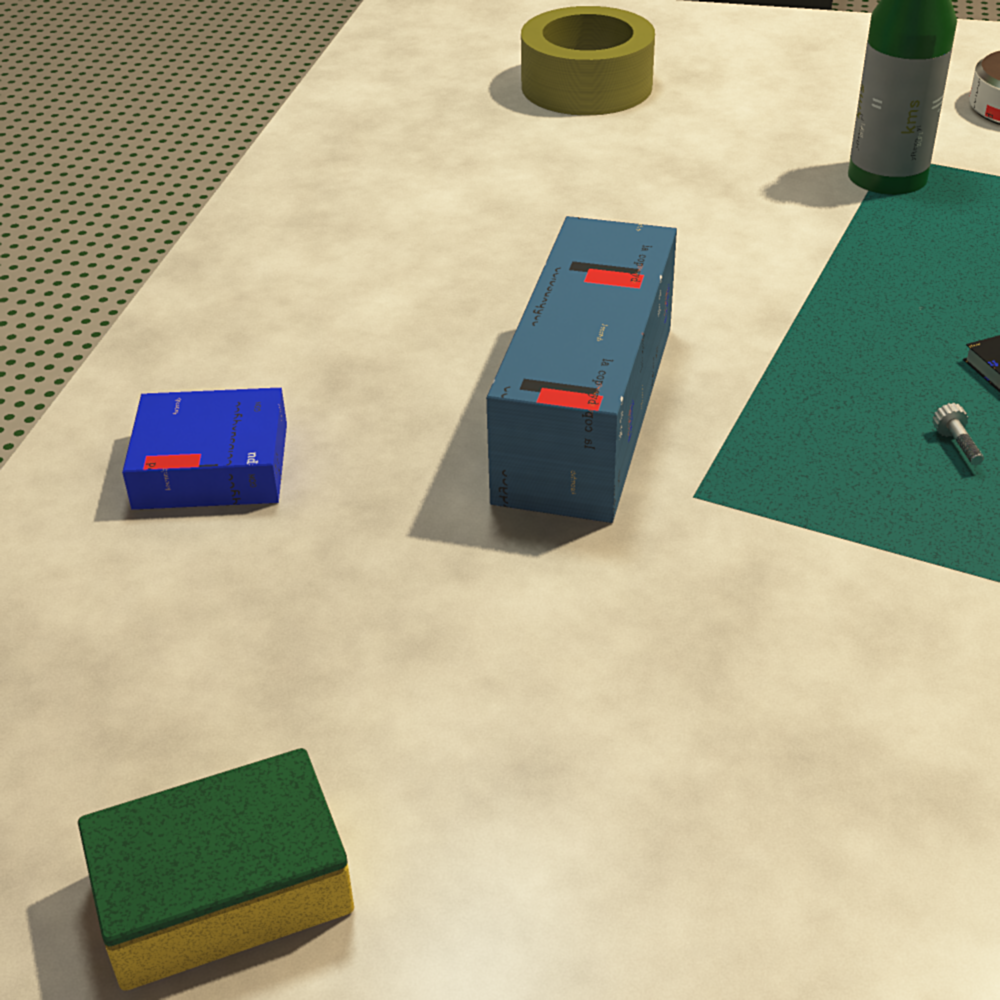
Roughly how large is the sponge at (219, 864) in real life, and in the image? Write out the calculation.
Actual span: about 10.0 cm
Edges: (95, 906), (335, 826)
Span in the image = sqrt((335 - 95)^2 + (906 - 826)^2) = 253 px
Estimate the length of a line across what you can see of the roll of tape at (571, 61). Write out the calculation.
Actual span: about 10.9 cm
Edges: (521, 61), (653, 61)
Span in the image = 653 - 521 = 132 px
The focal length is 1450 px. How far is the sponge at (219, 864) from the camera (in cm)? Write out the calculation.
Distance = focal length * actual span / span in the image = 1450 * 10.0 / 253 = 57.3 cm
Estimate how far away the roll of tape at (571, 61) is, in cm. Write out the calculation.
Distance = focal length * actual span / span in the image = 1450 * 10.9 / 132 = 119.7 cm
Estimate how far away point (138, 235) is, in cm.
259.0
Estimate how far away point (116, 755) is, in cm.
68.8
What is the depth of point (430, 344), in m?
0.945
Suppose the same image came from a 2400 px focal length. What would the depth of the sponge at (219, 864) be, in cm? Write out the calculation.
Distance = focal length * actual span / span in the image = 2400 * 10.0 / 253 = 94.9 cm
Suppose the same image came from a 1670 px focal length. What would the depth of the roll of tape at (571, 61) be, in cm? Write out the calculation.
Distance = focal length * actual span / span in the image = 1670 * 10.9 / 132 = 137.9 cm
